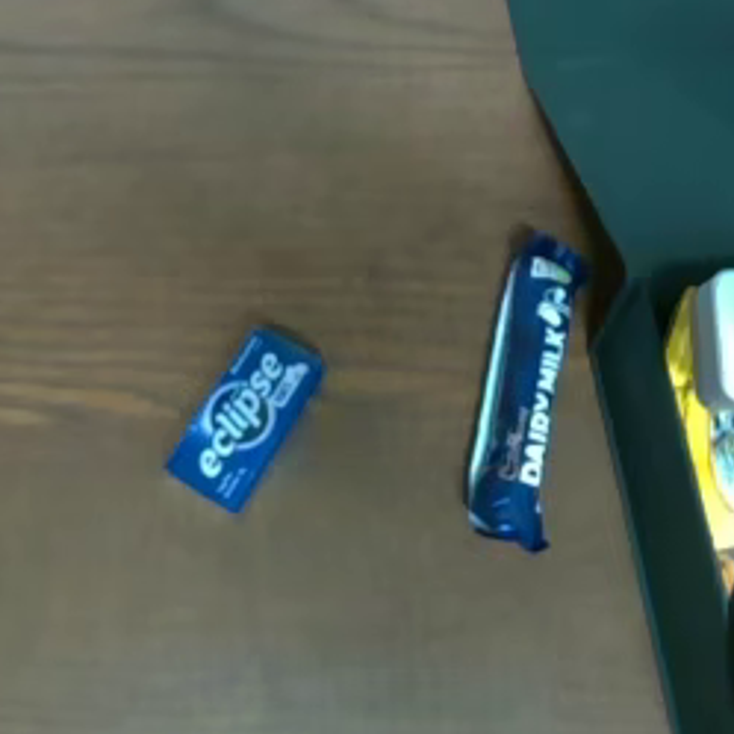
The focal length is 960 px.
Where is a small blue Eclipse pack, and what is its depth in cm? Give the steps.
Pixel: (243, 420)
Edge pixels: (198, 493), (296, 338)
Size in the image = sqrt((296 - 198)^2 + (493 - 338)^2) = 183 px
True size: about 8.1 cm
Distance = focal length * true size / size in the image = 960 * 8.1 / 183 = 42.5 cm
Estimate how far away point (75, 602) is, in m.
0.418
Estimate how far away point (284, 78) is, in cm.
54.1
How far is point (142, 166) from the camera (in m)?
0.520
